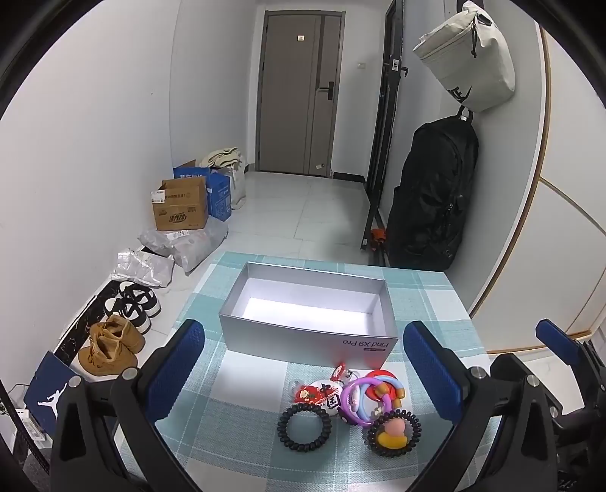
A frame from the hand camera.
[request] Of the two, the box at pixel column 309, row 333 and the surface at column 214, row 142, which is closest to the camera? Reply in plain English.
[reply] Of the surface at column 214, row 142 and the box at pixel column 309, row 333, the one nearer the lens is the box at pixel column 309, row 333.
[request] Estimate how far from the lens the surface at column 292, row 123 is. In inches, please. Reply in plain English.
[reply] Along the camera's viewing axis, the surface at column 292, row 123 is 85.0 in out.
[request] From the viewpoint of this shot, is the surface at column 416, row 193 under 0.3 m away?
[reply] no
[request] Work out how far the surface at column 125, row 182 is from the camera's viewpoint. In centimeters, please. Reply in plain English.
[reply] The distance from the camera to the surface at column 125, row 182 is 77.9 cm.
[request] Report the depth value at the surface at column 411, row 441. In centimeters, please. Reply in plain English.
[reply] Measured from the camera, the surface at column 411, row 441 is 15.1 cm away.
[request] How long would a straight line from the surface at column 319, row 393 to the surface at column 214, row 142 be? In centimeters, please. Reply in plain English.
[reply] In the real scene, the surface at column 319, row 393 and the surface at column 214, row 142 are separated by 184.1 cm, point to point.
